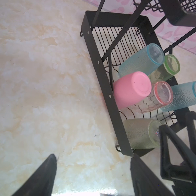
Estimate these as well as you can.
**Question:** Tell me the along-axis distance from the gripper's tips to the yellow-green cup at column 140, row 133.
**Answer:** about 12.3 cm

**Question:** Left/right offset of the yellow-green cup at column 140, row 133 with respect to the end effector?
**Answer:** right by 10.6 cm

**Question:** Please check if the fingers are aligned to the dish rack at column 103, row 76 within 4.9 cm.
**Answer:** yes

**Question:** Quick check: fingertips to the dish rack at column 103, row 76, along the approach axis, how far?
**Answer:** about 23.3 cm

